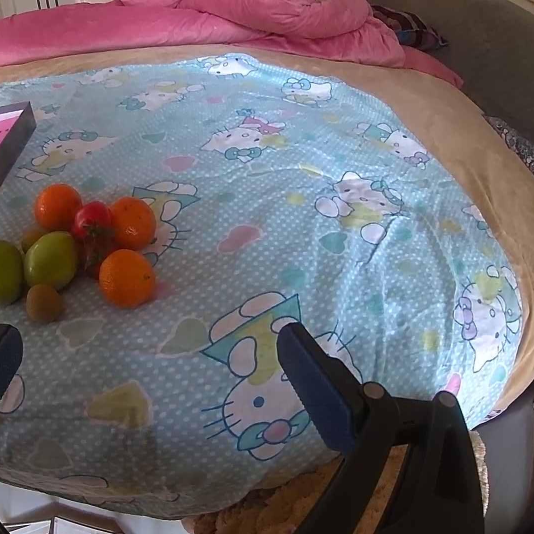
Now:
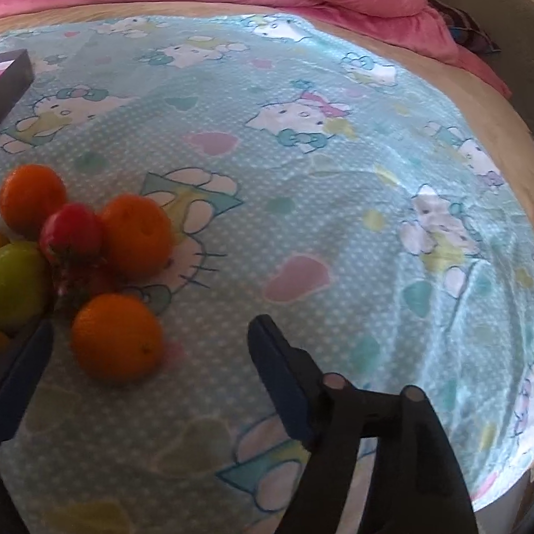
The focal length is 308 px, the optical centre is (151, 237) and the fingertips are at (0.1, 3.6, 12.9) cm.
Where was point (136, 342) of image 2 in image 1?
[141, 274]
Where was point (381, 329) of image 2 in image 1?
[303, 261]
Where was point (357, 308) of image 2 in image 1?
[283, 250]
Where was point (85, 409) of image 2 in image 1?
[110, 327]
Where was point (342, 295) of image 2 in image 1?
[271, 244]
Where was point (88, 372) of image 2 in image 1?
[110, 303]
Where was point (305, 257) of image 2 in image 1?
[244, 225]
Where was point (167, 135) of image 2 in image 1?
[145, 162]
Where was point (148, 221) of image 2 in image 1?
[141, 211]
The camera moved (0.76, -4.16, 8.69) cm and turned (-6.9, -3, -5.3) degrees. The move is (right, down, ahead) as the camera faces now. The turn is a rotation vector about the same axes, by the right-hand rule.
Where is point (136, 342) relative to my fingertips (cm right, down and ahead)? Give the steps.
Same point in image 1: (141, 274)
Lens distortion: small
With the camera's turn undone = (141, 274) rotated by (6.9, 3, 5.3) degrees = (156, 236)
Shift in y = 236 − 342 = -106 px
Pixels from centre = 236 − 237 = -1 px
Depth = (focal length × move down − pixels from centre × move ahead) / shift = (308 × (-4.16) − (-1) × 8.69) / (-106) = (-1281.28 − (-8.69)) / (-106) = -1272.59 / (-106) = 12.0 cm
Right of the camera = (x − centre x) × depth / focal length = (136 − 151) × 12.0 / 308 = -0.6 cm
Down from the camera = (y − centre y) × depth / focal length = (342 − 237) × 12.0 / 308 = 4.1 cm
From the fingertips = (right, down, depth) − fingertips = (-0.6, 4.1, 12.0) − (0.1, 3.6, 12.9) = (-0.7, 0.5, -0.9) cm
Is that point where the fingertips would close? yes
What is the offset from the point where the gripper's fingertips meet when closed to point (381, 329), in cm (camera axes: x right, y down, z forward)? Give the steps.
Same point in image 1: (303, 261)
Lens distortion: too large to triangulate
Depth by eye ≈ 11.7 cm
Right of the camera ≈ 11.5 cm
Down from the camera ≈ 4.6 cm
From the fingertips = (right, down, depth) − fingertips = (11.5, 4.6, 11.7) − (0.1, 3.6, 12.9) = (11.4, 1.0, -1.2) cm
Is that point where the fingertips would close? no
